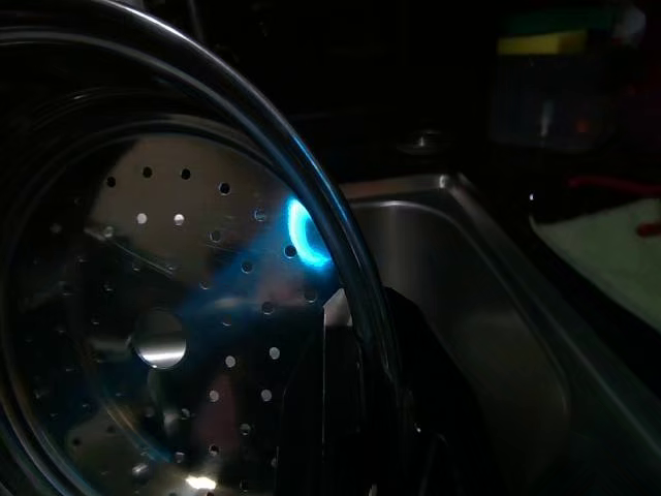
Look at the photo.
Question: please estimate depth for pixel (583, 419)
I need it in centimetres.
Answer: 19.8 centimetres

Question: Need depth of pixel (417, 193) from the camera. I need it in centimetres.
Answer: 46.2 centimetres

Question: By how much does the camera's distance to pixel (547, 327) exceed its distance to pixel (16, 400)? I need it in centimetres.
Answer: 10.2 centimetres

